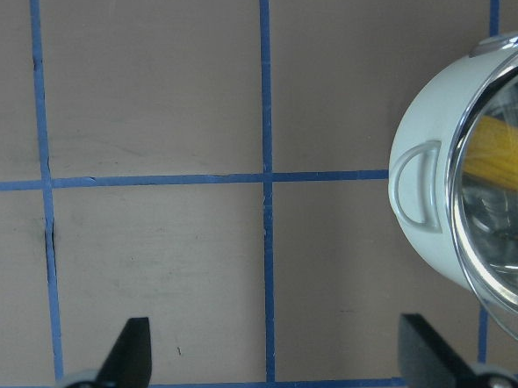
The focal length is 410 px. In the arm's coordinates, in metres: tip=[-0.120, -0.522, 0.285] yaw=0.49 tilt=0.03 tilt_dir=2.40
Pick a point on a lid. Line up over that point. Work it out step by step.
Lid: pixel (484, 168)
Spot straight below the gripper: (253, 211)
Offset right in the picture ≈ 0.198 m
Offset up in the picture ≈ 0.050 m
Picture right, in the arm's axes = (cos(yaw), sin(yaw)) = (cos(0.49), sin(0.49)) = (0.882, 0.471)
Picture up, in the arm's axes = (-sin(yaw), cos(yaw)) = (-0.471, 0.882)
Move = offset right × picture right + offset up × picture up = 0.198 × (0.882, 0.471) + 0.050 × (-0.471, 0.882) = (0.151, 0.137) m
New position = tip + move = (-0.120, -0.522) + (0.151, 0.137) = (0.031, -0.385) m
Distance to move = √(0.151² + 0.137²) = 0.204 m
Lined up before moving (within 0.02 m)? 0.204 ≥ 0.02, so no
